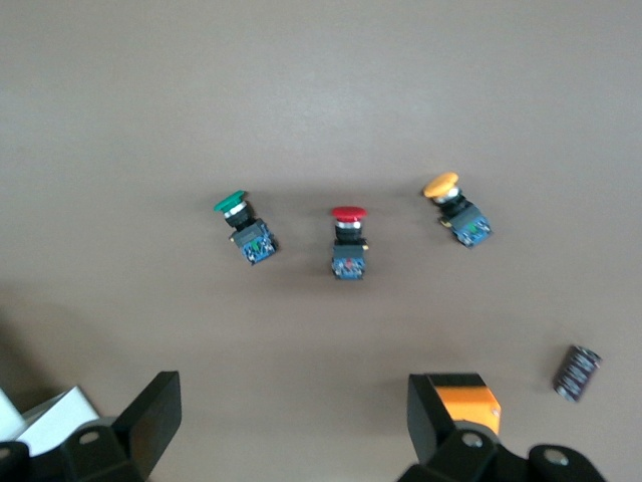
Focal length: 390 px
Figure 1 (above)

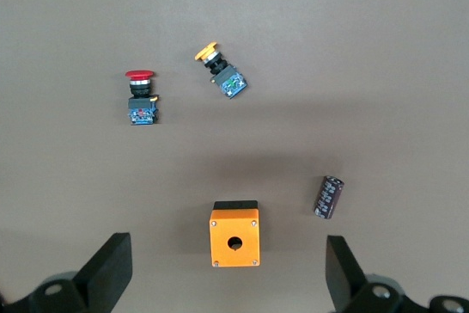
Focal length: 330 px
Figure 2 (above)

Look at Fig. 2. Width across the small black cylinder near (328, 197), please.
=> Approx. 0.032 m.
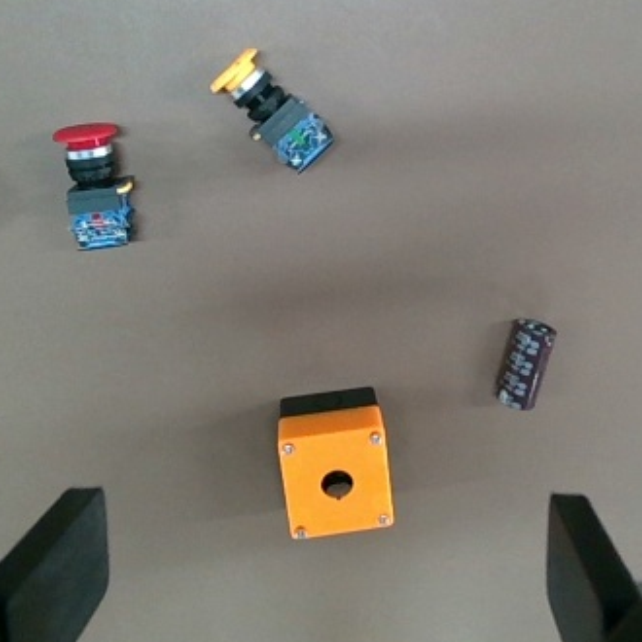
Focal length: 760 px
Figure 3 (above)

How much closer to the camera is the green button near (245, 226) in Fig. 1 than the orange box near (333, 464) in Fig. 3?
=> 0.080 m.
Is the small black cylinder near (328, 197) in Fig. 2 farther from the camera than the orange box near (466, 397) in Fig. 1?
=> Yes.
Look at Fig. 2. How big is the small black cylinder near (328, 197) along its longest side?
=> Approx. 0.067 m.
